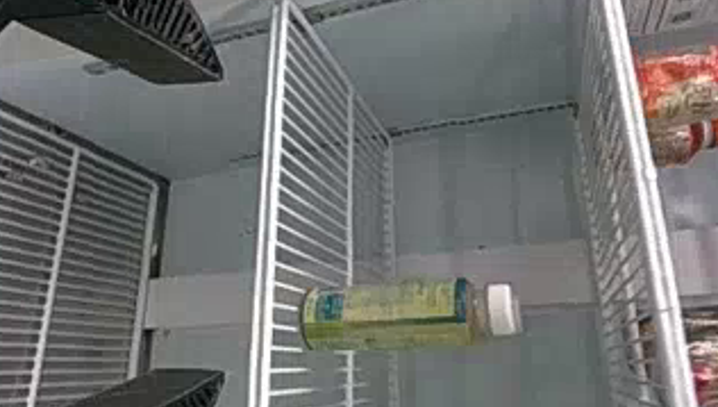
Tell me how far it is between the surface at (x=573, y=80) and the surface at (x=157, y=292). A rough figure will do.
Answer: 729 mm
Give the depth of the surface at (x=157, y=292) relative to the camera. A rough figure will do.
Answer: 859 mm
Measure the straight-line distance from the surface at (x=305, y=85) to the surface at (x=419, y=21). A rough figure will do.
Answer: 138 mm
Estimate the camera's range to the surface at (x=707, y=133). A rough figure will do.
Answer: 487 mm
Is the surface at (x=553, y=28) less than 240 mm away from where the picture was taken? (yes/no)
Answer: No
